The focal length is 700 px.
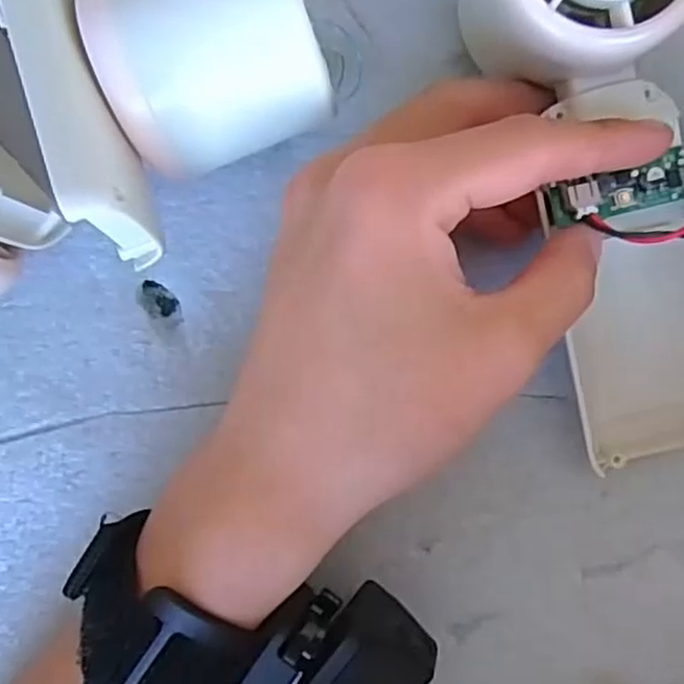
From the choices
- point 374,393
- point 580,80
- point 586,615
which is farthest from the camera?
point 586,615

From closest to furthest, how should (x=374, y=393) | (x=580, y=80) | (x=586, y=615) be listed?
1. (x=374, y=393)
2. (x=580, y=80)
3. (x=586, y=615)

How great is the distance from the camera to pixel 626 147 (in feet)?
0.569

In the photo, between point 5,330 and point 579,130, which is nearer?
point 579,130

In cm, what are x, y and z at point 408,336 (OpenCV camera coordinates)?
(1.5, -0.1, 15.5)

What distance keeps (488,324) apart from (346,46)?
11.3 cm

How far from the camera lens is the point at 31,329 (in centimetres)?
23.1

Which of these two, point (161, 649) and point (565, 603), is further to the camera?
point (565, 603)

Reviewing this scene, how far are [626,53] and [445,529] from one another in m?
0.143

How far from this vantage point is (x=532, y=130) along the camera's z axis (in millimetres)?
167

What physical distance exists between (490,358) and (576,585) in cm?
9.8

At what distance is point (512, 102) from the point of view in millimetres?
195

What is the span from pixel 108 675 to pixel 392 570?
0.091 metres

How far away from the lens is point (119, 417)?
227 millimetres

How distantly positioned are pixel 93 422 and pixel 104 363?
1.9 cm

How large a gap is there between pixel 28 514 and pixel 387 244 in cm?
15.6

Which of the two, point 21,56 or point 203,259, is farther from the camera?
point 203,259

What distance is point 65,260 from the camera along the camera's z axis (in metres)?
0.233

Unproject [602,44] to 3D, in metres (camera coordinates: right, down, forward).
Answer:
(0.063, -0.072, 0.172)

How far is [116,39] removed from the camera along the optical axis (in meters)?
0.175

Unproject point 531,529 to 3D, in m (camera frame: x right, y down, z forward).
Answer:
(0.060, 0.060, 0.218)

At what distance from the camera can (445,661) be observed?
0.219m

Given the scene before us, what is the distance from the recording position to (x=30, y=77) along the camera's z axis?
0.563 feet
